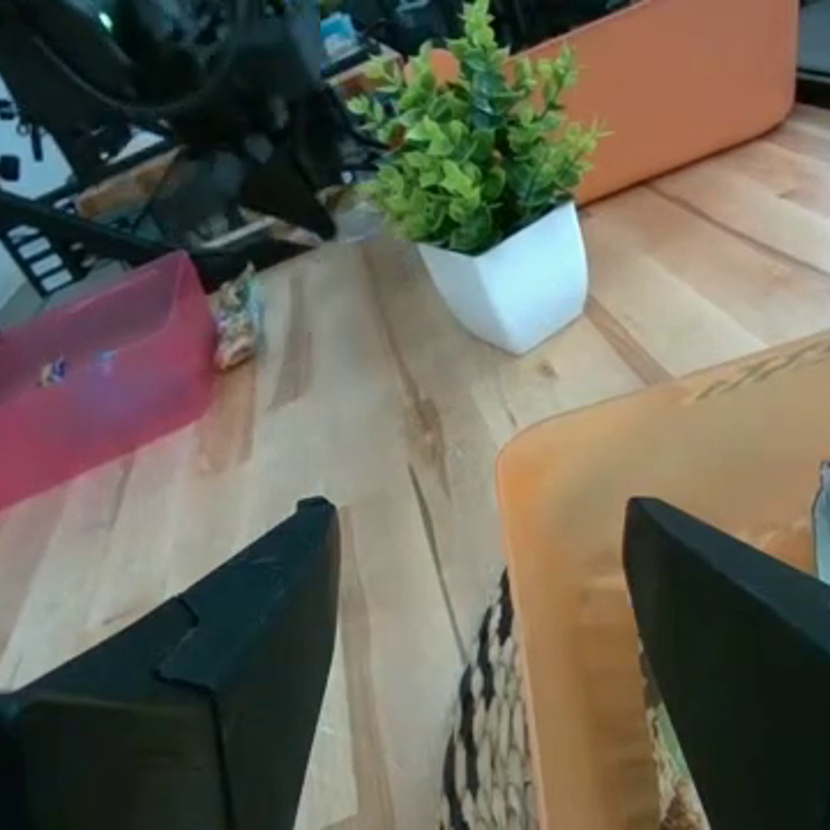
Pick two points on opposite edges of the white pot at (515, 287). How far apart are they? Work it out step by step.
True span ≈ 7.8 cm
Edge pixels: (449, 305), (586, 266)
Span in pixels = √((586 − 449)² + (305 − 266)²) = 142 px
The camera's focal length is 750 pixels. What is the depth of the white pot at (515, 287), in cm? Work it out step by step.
Distance = focal length × true span / span in pixels = 750 × 7.8 / 142 = 41.2 cm
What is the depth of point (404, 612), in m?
0.293
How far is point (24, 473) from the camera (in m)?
0.494
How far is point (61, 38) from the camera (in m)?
0.360
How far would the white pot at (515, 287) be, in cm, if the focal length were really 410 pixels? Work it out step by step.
Distance = focal length × true span / span in pixels = 410 × 7.8 / 142 = 22.5 cm
